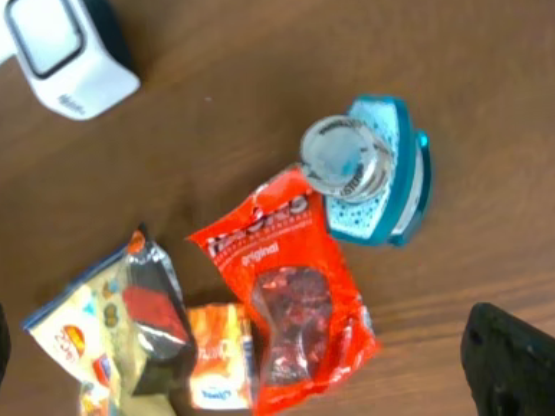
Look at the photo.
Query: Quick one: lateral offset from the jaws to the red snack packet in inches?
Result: Right by 1.0 inches
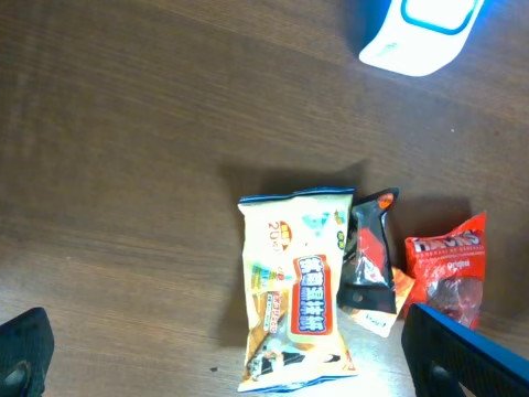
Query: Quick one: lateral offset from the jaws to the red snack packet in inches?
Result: Right by 9.6 inches
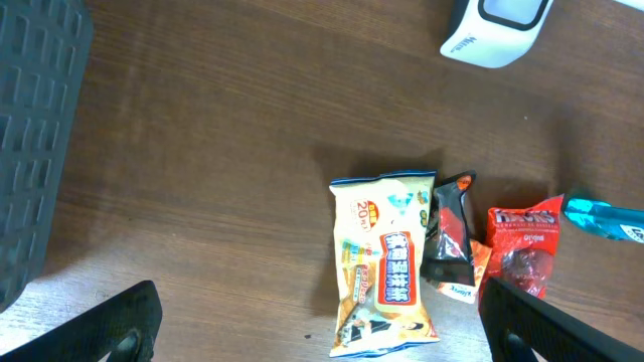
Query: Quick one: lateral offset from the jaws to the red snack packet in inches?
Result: Right by 9.6 inches
